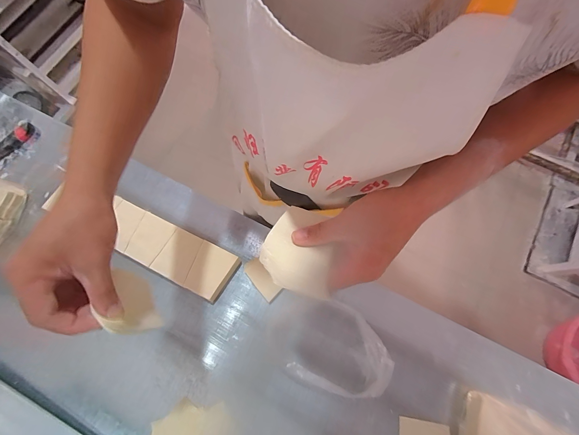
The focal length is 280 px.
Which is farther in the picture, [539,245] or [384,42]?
[539,245]

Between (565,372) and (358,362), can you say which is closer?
(358,362)

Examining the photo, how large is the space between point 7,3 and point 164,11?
5.995ft

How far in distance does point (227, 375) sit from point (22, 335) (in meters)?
0.454

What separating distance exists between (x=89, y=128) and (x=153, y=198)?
0.416m

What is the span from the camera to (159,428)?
1.716 feet

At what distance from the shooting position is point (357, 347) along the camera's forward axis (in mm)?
545

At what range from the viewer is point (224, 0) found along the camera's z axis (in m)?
0.216

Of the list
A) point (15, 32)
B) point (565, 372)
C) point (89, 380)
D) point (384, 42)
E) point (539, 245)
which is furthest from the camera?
point (15, 32)

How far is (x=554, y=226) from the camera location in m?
1.422

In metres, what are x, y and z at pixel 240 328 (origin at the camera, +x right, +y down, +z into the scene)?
(-0.102, 0.229, 0.572)

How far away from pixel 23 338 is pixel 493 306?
175.6 cm

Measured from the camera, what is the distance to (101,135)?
29.6 cm

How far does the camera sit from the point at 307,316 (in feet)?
1.910

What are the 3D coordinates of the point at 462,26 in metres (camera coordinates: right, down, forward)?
(0.091, -0.100, 0.145)

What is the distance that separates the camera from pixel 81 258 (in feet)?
0.884

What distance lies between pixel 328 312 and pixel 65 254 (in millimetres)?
462

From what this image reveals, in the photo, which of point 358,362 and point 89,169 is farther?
point 358,362

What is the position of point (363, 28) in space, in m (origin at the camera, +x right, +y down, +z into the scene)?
(0.046, -0.118, 0.174)

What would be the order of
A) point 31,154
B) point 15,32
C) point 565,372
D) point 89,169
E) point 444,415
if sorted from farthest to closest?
point 15,32 → point 565,372 → point 31,154 → point 444,415 → point 89,169

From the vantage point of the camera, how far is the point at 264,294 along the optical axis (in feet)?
1.911

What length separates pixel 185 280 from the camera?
576mm

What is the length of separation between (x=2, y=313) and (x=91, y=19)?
2.162 feet
